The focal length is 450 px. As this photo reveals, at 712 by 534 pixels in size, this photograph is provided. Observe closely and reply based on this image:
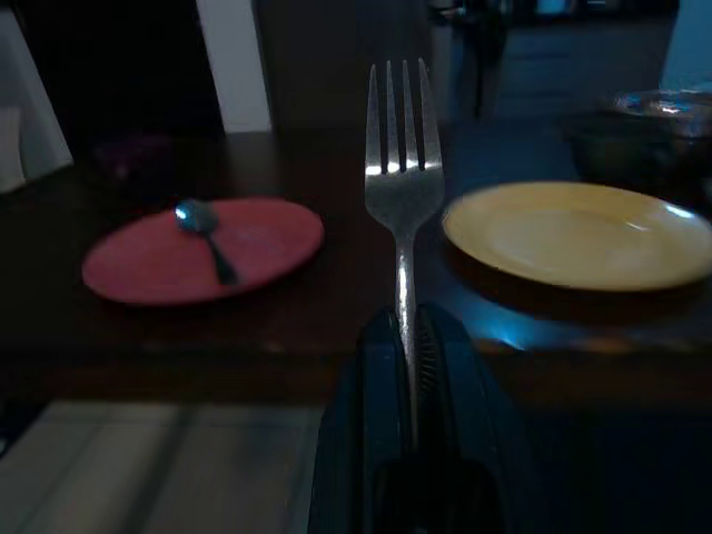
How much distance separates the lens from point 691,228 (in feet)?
1.183

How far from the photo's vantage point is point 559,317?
294mm

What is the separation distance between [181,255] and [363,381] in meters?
0.363

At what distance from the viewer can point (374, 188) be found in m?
0.128

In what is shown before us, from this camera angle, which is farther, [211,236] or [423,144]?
[211,236]

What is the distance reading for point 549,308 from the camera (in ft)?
0.995

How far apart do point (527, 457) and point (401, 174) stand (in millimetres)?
85

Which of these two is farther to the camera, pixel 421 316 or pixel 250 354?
pixel 250 354

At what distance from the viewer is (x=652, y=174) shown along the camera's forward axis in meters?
0.458

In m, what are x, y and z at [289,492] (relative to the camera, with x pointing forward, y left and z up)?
(0.928, 0.141, -0.479)

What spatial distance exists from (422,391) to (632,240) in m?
0.351

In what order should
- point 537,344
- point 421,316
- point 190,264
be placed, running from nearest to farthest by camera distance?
point 421,316 < point 537,344 < point 190,264

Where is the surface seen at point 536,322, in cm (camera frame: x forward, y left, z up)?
(29.1, -11.6, -4.0)

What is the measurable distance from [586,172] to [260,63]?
3.367 ft

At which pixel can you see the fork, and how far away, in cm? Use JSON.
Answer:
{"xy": [401, 190], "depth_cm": 12.7}

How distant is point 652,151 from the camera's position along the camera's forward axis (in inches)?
17.63

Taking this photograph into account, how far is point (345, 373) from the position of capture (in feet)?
0.263

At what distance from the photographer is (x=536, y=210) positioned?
16.87 inches
